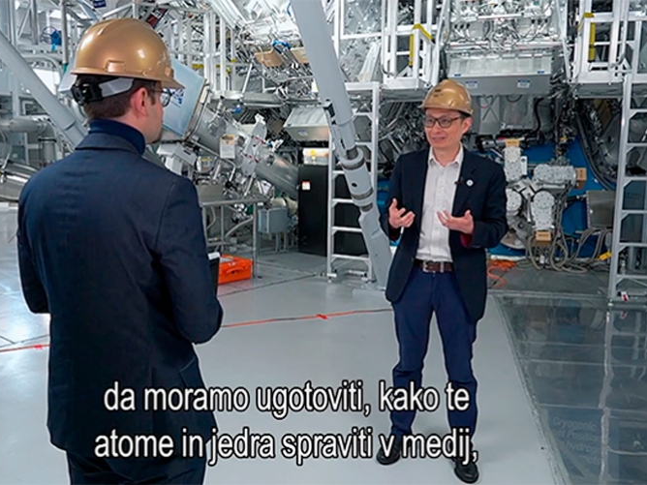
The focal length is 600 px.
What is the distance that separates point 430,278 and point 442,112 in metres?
0.72

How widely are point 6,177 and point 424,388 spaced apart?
11.6 m

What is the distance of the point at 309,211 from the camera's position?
8503 millimetres

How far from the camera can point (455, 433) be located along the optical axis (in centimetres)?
284

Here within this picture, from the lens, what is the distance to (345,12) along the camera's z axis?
266 inches

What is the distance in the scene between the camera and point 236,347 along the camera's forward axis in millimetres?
4480

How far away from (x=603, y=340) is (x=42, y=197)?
15.4 feet

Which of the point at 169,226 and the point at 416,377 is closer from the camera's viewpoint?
the point at 169,226

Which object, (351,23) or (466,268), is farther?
(351,23)

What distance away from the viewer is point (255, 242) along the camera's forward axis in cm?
694

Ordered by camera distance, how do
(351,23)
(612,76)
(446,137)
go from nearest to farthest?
(446,137), (612,76), (351,23)

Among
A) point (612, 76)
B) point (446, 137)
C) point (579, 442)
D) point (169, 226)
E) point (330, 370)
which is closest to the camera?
point (169, 226)

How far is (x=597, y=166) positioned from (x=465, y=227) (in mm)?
6395

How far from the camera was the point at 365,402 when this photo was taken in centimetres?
363

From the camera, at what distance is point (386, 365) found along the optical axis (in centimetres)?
421

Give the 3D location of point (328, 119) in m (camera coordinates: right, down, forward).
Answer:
(0.04, -0.92, 4.48)

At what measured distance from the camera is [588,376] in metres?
4.14

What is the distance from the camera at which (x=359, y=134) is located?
25.3 feet

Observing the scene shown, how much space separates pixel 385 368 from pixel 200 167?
13.9 ft

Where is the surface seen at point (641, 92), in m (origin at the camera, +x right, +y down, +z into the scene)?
(3.26, -1.54, 6.36)

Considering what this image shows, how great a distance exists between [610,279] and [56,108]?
5473 millimetres

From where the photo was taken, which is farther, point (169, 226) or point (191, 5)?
point (191, 5)

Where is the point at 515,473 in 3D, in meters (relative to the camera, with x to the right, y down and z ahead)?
(0.89, 1.07, 2.84)
